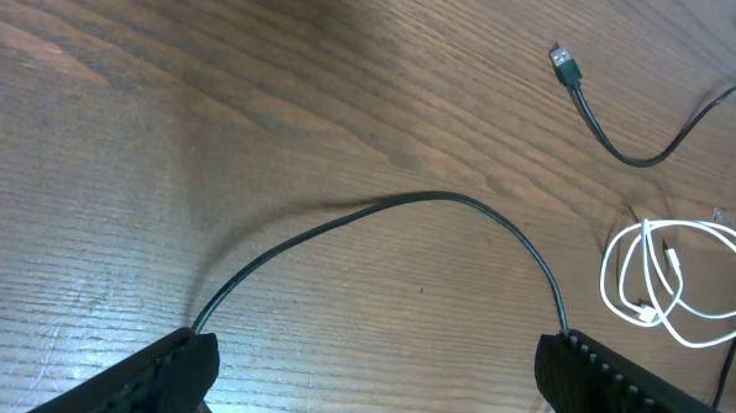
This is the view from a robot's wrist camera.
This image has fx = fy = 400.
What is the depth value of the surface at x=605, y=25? 34.5 centimeters
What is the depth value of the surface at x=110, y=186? 20.6 centimeters
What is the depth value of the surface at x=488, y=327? 30.2 centimeters
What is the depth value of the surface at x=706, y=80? 40.8 centimeters
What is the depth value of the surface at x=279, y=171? 23.8 centimeters
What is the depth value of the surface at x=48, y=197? 19.6 centimeters
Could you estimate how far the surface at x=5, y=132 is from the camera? 18.9 centimeters
